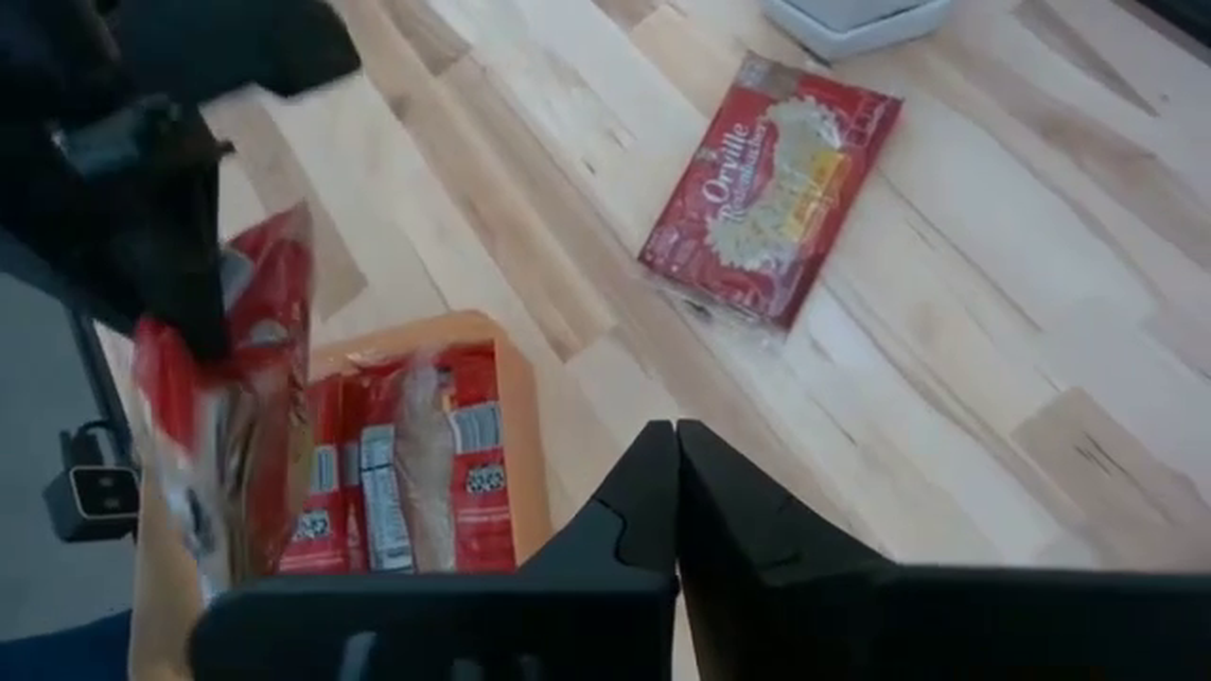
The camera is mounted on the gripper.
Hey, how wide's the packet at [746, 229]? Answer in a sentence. I'd put it at 10.1 centimetres.
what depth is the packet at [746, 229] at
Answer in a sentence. I'd say 37.4 centimetres.
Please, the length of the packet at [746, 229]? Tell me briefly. Estimated 16.5 centimetres.
